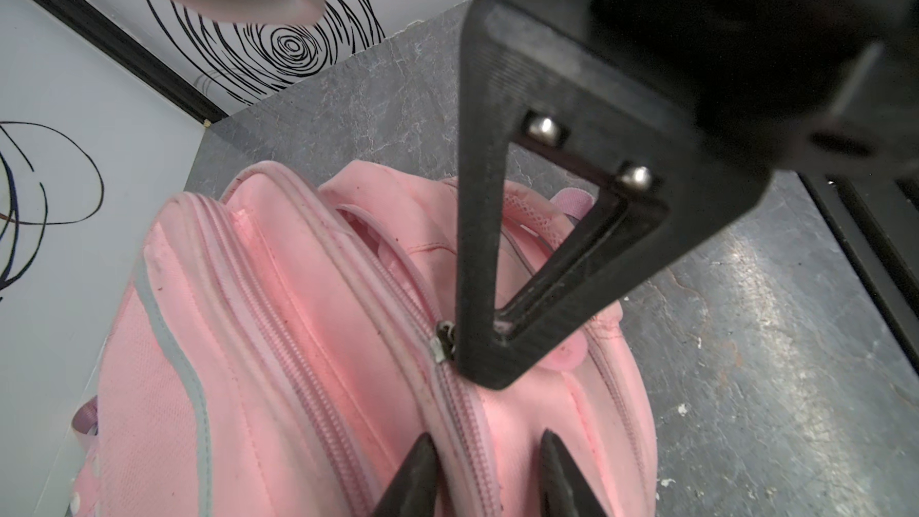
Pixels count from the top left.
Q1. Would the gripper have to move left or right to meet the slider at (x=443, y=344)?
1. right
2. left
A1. 2. left

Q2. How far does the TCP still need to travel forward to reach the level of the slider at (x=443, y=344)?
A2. 1.9 centimeters.

